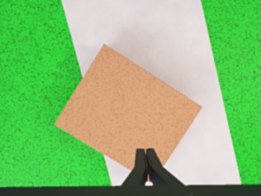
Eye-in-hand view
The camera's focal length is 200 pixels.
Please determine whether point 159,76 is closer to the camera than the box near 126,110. nope
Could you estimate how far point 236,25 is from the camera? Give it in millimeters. 364 mm
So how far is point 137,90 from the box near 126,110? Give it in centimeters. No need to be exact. 4 cm
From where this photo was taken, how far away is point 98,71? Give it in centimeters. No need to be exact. 31 cm
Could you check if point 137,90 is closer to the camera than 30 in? yep
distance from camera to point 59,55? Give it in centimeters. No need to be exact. 36 cm
